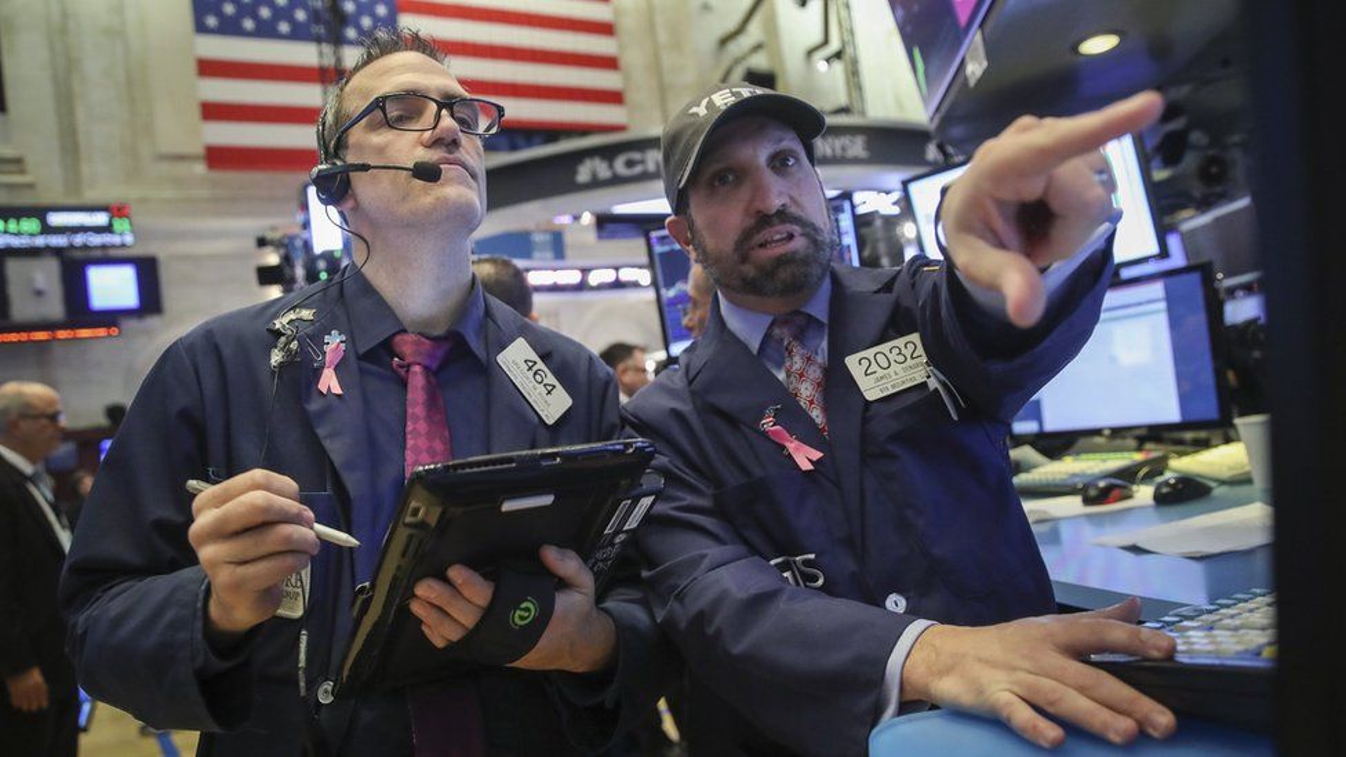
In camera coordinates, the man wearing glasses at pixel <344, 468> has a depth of 106.8 cm.
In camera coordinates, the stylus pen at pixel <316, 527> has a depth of 89.3 cm.
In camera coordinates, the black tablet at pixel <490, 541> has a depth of 90.0 cm.
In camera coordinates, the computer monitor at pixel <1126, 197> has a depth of 183.4 cm.
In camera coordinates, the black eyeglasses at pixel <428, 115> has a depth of 123.3 cm.
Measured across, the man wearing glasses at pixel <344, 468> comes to 54.5 cm.
